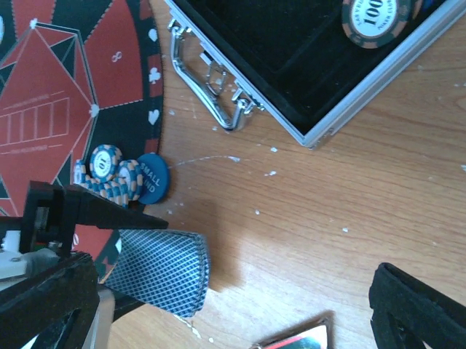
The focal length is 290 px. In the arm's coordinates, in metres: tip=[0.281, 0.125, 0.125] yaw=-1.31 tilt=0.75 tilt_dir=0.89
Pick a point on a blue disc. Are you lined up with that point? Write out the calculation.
Blue disc: at (156, 172)
Going straight down, the gripper lands at: (319, 234)
Gap right in the image ≈ -0.144 m
Gap up in the image ≈ 0.050 m
Image right, in the arm's axes = (cos(yaw), sin(yaw)) = (cos(-1.31), sin(-1.31)) = (0.258, -0.966)
Image up, in the arm's axes = (-sin(yaw), cos(yaw)) = (0.966, 0.258)
Move = gap right × image right + gap up × image up = -0.144 × (0.258, -0.966) + 0.050 × (0.966, 0.258) = (0.011, 0.152) m
New position = tip + move = (0.281, 0.125) + (0.011, 0.152) = (0.292, 0.277) m
Length of the move = √(0.011² + 0.152²) = 0.152 m
Lined up (within 0.02 m)? 0.152 ≥ 0.02, so no
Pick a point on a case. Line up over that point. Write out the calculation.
Case: at (290, 56)
Going straight down, the gripper lands at: (319, 234)
Gap right in the image ≈ -0.014 m
Gap up in the image ≈ 0.128 m
Image right, in the arm's axes = (cos(yaw), sin(yaw)) = (cos(-1.31), sin(-1.31)) = (0.258, -0.966)
Image up, in the arm's axes = (-sin(yaw), cos(yaw)) = (0.966, 0.258)
Move = gap right × image right + gap up × image up = -0.014 × (0.258, -0.966) + 0.128 × (0.966, 0.258) = (0.120, 0.047) m
New position = tip + move = (0.281, 0.125) + (0.120, 0.047) = (0.401, 0.172) m
Length of the move = √(0.120² + 0.047²) = 0.129 m
Lined up to begin with (within 0.02 m)? 0.129 ≥ 0.02, so no
